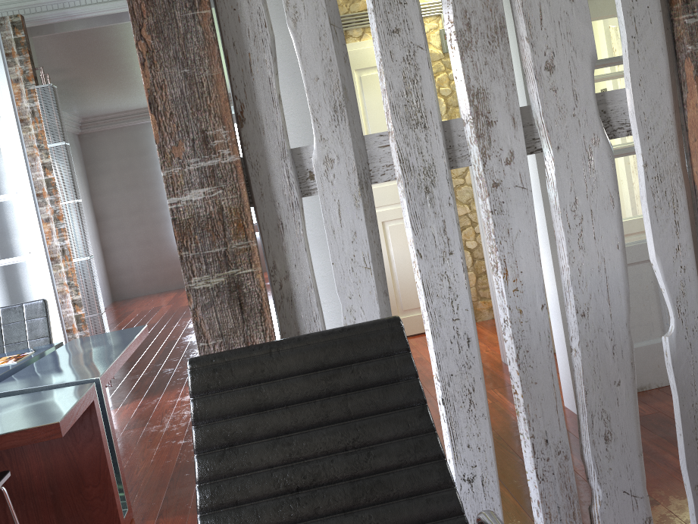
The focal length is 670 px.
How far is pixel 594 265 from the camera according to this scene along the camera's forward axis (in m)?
1.68

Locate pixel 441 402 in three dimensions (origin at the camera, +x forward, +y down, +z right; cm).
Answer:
(167, 34, 23)

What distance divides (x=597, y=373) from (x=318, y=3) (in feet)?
3.72

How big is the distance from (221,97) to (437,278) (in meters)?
0.66

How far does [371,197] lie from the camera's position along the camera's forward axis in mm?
1610

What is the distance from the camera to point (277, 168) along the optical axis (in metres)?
1.56

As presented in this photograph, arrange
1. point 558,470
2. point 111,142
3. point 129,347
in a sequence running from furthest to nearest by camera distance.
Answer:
point 111,142 > point 129,347 > point 558,470

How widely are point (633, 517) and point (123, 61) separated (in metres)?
6.92

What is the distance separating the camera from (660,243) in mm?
1695

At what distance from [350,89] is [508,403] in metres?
2.42

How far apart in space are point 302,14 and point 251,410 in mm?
896

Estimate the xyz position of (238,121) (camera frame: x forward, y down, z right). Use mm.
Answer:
(1539, -325, -257)

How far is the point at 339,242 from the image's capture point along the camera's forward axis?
160 centimetres

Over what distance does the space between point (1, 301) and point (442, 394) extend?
4272 mm

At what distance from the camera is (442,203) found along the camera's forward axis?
5.31 feet

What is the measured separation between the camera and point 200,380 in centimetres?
125

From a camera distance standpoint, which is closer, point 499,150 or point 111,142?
point 499,150

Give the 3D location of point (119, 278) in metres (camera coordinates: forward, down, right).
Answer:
(11.03, 0.27, -3.80)

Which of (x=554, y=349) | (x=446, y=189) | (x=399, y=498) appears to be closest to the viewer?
(x=399, y=498)

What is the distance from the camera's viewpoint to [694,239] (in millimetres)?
1713

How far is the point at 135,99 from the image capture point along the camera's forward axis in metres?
9.74

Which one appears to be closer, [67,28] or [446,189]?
[446,189]

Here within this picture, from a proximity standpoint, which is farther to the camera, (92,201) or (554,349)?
(92,201)
